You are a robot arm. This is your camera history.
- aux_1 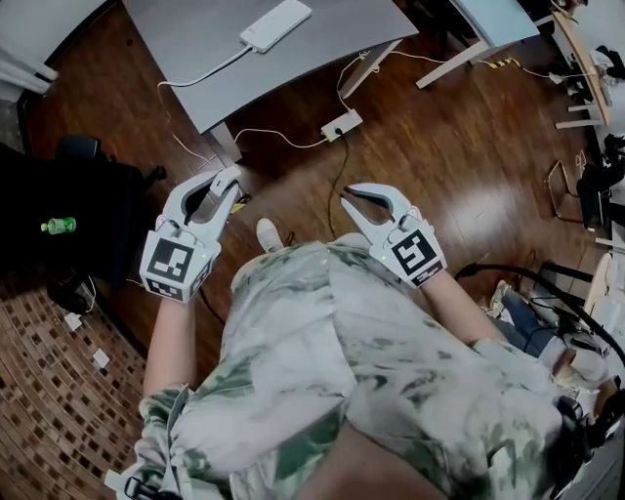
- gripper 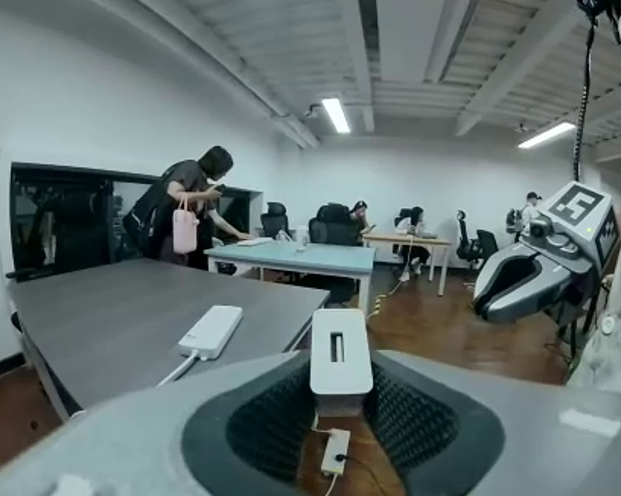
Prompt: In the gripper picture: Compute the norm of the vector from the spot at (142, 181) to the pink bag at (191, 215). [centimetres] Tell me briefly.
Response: Roughly 118 centimeters.

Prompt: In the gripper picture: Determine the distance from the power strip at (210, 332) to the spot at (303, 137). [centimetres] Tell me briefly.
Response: 391 centimeters

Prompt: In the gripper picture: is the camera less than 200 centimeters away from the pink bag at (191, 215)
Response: Yes.

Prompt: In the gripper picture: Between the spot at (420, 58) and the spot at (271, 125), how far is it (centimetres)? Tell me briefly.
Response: Looks like 289 centimeters.

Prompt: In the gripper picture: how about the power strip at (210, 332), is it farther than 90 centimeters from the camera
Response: No.

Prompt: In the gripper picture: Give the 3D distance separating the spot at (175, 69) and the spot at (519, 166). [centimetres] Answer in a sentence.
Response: It's about 538 centimeters.

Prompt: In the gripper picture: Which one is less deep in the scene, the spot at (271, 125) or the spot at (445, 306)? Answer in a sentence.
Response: The nearer one is the spot at (445, 306).

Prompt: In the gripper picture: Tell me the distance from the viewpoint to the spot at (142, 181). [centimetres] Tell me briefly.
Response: Depth: 195 centimeters.

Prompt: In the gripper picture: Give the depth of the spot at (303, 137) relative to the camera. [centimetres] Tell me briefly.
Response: About 378 centimeters from the camera.

